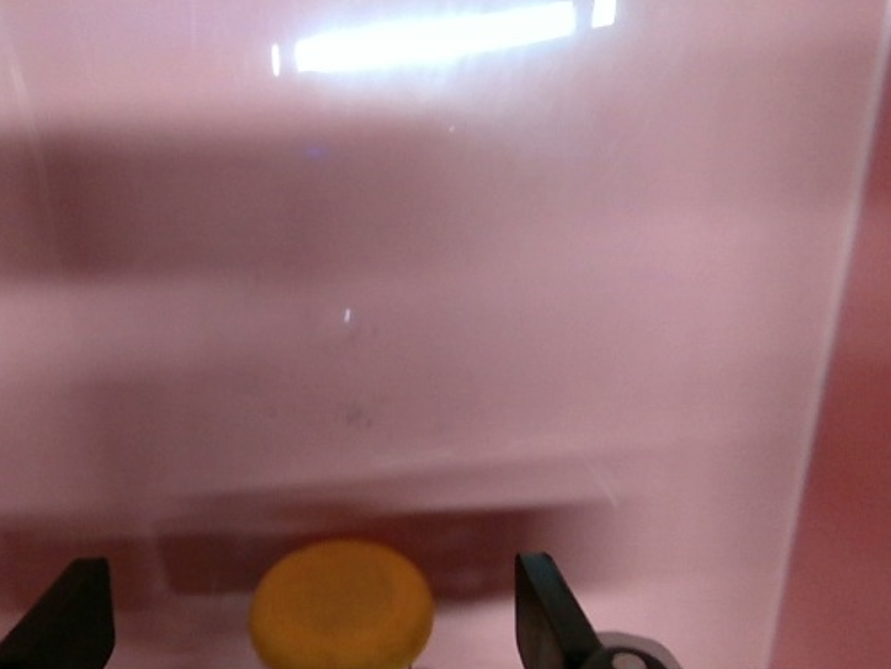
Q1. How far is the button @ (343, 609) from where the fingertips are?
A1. 2.5 cm

